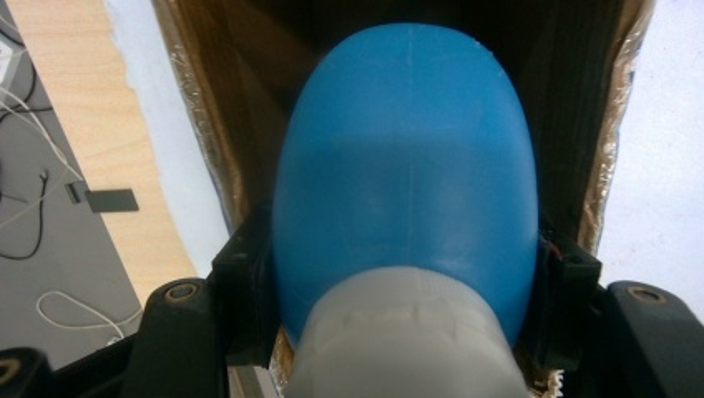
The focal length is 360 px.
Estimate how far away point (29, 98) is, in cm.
94.6
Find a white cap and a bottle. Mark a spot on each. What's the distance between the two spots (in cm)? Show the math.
White cap: at (404, 339), depth ≈ 5.2 cm
Bottle: at (407, 196), depth ≈ 6.9 cm
Gap across the image ≈ 2.1 cm
Depth gap = 6.9 − 5.2 = 1.7 cm
Straight-line distance = √(gap across the image² + depth gap²) = √(2.1² + 1.7²) = 2.7 cm
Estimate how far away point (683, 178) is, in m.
0.249
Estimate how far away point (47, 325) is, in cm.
130.6
